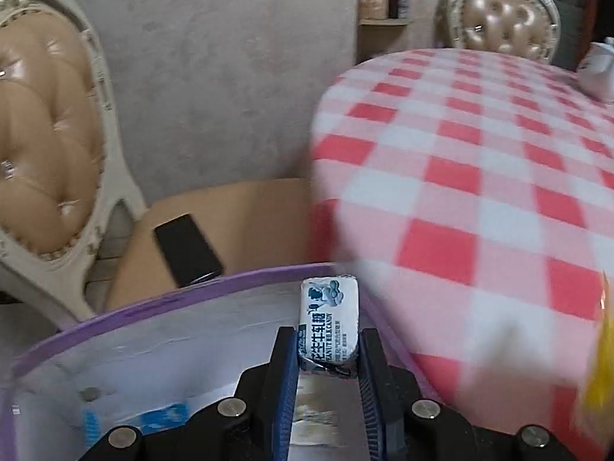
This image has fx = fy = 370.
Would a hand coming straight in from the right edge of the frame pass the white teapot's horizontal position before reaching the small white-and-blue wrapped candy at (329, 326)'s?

yes

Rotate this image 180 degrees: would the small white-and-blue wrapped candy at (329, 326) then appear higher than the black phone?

yes

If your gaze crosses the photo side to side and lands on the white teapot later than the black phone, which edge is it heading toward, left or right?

right

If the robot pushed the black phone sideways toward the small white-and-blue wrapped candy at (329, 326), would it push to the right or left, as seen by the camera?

right

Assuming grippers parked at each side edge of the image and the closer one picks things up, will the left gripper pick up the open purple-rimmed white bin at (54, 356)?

yes

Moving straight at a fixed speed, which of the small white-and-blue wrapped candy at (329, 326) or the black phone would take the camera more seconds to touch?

the black phone

